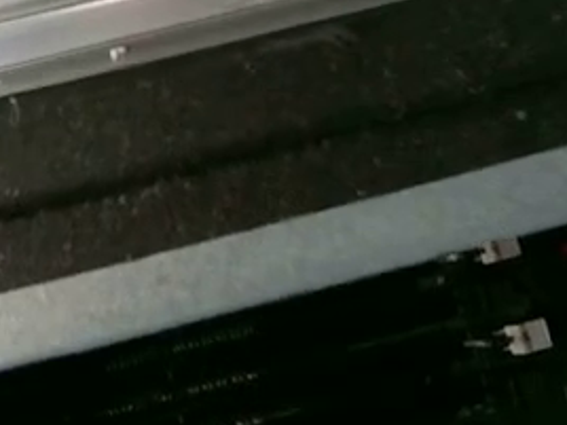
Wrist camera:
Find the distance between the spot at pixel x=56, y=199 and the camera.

about 2.2 inches

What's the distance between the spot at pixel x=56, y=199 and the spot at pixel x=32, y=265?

about 0.2 inches

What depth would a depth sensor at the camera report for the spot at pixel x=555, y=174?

about 2.5 inches

